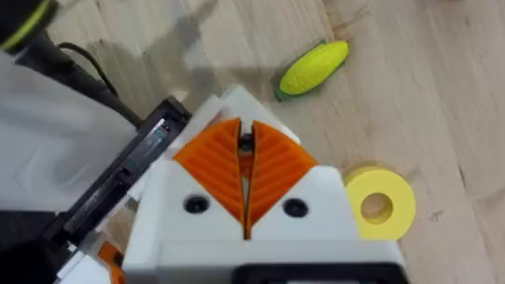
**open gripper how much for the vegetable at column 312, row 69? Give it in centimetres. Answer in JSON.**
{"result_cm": 3.4}

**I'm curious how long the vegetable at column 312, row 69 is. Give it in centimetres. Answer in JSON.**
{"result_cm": 9.2}

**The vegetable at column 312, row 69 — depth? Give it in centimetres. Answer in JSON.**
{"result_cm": 34.1}

